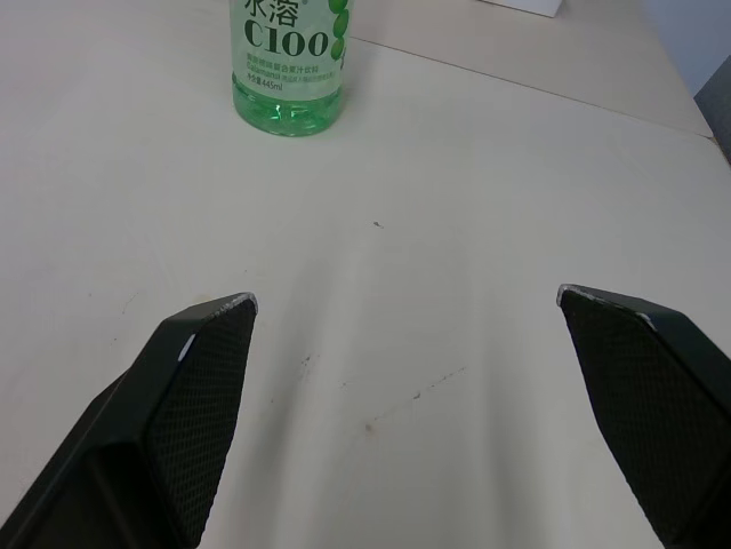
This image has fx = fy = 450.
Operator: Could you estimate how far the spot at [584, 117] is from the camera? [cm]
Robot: 32.7 cm
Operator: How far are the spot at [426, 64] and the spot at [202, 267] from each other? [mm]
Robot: 234 mm
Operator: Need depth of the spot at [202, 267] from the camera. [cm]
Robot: 18.6 cm
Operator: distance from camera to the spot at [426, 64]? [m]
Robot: 0.326 m
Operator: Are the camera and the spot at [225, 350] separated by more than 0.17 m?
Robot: no
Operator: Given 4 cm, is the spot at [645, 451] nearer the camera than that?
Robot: no
